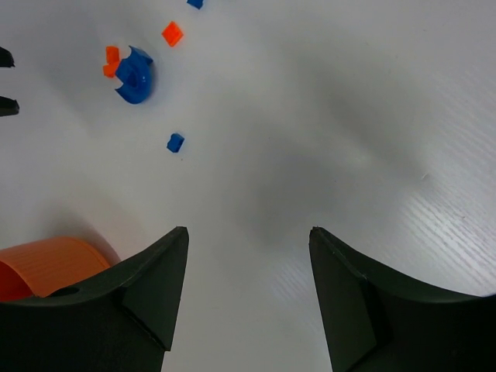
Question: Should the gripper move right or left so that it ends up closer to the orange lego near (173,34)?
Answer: Left

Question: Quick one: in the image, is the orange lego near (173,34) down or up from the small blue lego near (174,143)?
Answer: Up

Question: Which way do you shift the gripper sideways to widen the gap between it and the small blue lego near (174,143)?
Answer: Right

